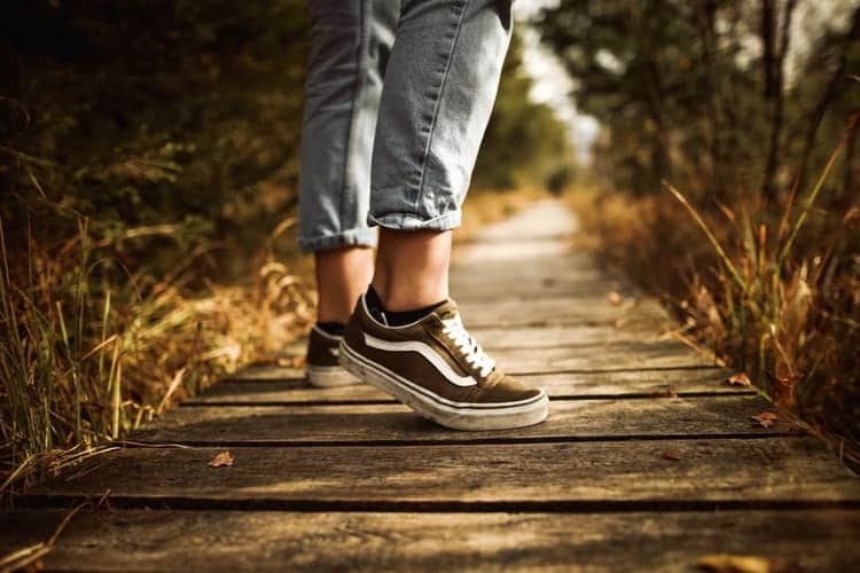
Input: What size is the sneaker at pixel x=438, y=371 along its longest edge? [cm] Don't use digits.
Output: twenty-eight centimetres
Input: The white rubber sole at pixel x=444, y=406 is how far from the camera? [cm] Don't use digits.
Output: one hundred eleven centimetres
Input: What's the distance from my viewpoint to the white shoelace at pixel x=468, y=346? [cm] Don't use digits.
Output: one hundred fifteen centimetres
